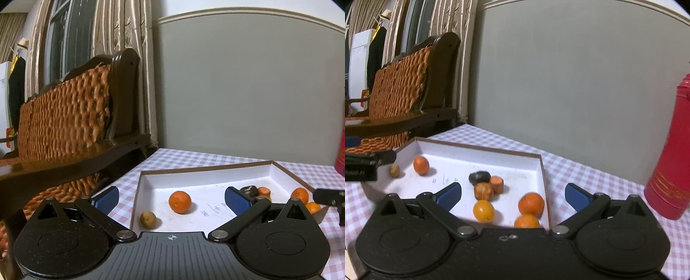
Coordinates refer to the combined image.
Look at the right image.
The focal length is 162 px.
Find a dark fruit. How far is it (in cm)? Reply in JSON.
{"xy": [479, 177], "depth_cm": 28.7}
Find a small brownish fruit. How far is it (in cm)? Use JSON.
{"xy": [395, 171], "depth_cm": 26.9}
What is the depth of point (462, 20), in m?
0.51
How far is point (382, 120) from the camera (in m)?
0.40
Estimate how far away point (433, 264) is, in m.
0.04
